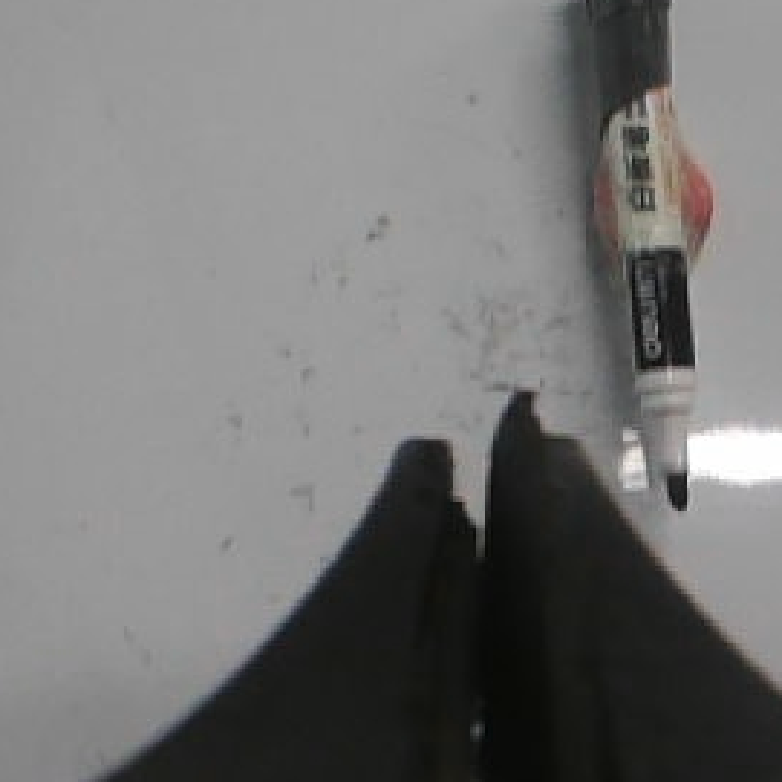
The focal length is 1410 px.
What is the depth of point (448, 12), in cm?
37.1
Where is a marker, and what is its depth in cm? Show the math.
Location: (650, 180)
Edges: (601, 226), (712, 204)
Size in the image = sqrt((712 - 601)^2 + (226 - 204)^2) = 113 px
Actual size ≈ 2.8 cm
Depth = focal length * actual size / size in the image = 1410 * 2.8 / 113 = 34.9 cm
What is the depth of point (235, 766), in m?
0.07
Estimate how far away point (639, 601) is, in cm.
9.2
